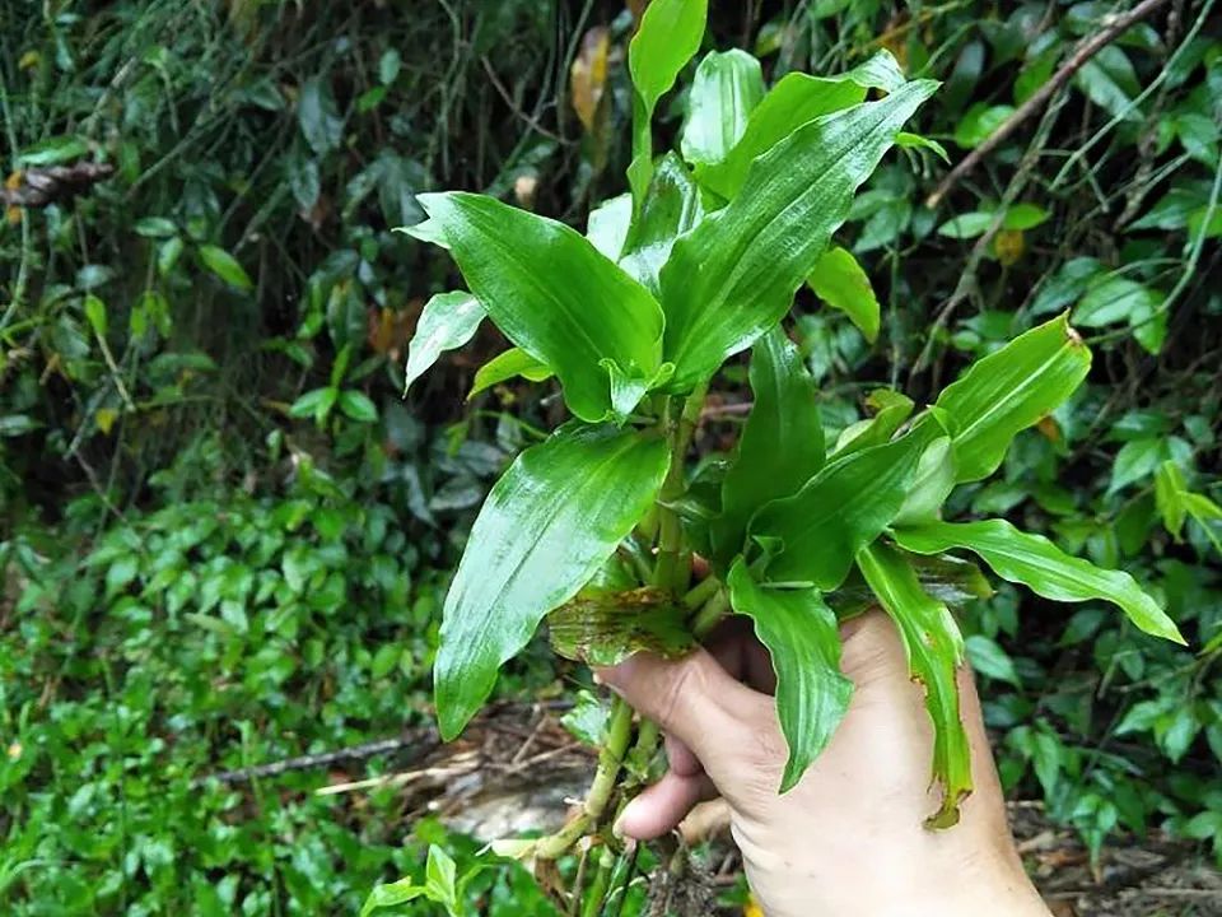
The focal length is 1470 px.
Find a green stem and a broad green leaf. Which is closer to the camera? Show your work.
Green stem: pixel (596, 787), depth ≈ 61.6 cm
Broad green leaf: pixel (539, 552), depth ≈ 46.6 cm
Comparison: 46.6 < 61.6
Closer: broad green leaf
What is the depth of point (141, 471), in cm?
129.9
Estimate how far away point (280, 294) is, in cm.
126.0
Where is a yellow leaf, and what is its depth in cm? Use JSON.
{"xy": [589, 75], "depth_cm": 99.2}
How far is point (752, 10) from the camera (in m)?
1.004
